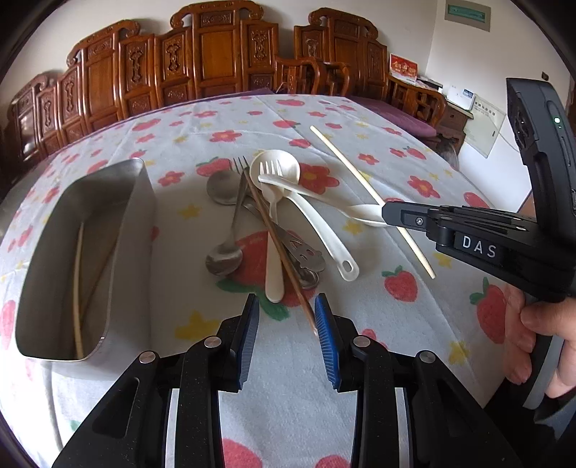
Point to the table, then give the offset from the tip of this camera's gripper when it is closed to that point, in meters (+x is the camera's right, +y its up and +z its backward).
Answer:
(420, 330), offset (0.108, -0.035, -0.017)

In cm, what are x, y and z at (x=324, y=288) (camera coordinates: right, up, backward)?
(2.9, -3.4, -16.9)

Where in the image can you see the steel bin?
(86,259)

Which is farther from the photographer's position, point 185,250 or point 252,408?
point 185,250

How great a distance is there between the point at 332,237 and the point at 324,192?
0.090 meters

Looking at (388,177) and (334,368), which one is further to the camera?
(388,177)

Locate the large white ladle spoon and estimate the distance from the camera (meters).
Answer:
(288,173), 0.232 meters

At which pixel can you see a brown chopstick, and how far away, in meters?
(281, 252), 0.173 meters

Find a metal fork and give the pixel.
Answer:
(241, 167)

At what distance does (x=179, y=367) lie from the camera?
0.067 meters

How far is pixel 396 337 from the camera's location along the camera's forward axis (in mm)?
144

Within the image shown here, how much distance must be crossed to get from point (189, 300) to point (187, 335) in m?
0.028

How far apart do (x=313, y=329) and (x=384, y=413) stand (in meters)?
0.105

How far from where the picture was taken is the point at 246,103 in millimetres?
484

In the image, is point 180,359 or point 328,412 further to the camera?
point 328,412

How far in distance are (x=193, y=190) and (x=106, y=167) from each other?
0.379ft

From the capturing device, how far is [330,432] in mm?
100

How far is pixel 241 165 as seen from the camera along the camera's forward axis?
0.906 feet

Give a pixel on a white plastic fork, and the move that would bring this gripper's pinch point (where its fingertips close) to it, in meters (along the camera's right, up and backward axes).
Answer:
(274, 272), offset (-0.010, 0.014, -0.034)

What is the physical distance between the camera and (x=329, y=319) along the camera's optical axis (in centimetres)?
9.4

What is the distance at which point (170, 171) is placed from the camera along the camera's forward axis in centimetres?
26.4

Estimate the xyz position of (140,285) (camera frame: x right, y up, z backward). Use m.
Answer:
(-0.109, -0.030, -0.136)

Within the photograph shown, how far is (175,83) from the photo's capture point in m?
0.846
